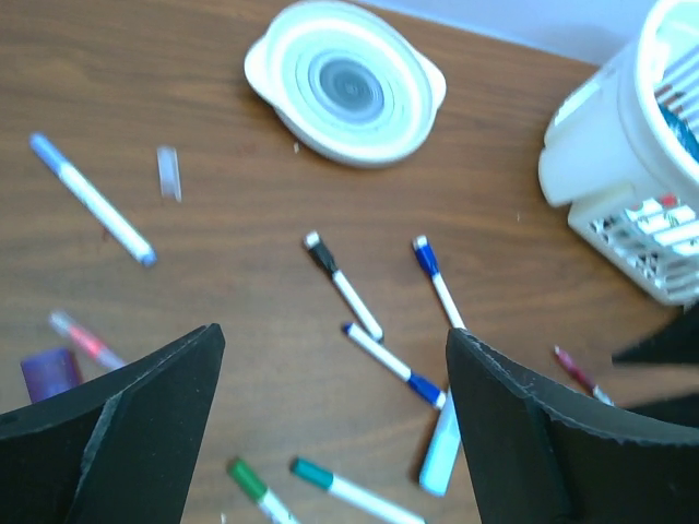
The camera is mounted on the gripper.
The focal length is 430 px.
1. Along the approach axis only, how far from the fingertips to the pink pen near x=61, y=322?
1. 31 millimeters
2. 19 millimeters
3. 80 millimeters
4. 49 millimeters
3
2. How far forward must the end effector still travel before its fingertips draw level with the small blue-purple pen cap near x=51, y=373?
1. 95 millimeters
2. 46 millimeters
2
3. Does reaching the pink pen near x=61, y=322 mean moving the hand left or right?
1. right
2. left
2
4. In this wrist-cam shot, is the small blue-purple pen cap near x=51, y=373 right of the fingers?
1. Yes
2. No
2
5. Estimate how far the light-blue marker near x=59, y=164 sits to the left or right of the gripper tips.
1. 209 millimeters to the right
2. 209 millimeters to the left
2
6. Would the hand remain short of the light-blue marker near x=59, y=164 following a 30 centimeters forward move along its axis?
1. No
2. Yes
1
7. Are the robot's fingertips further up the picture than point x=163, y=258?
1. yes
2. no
2
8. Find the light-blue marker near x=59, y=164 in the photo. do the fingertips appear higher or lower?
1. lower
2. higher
1
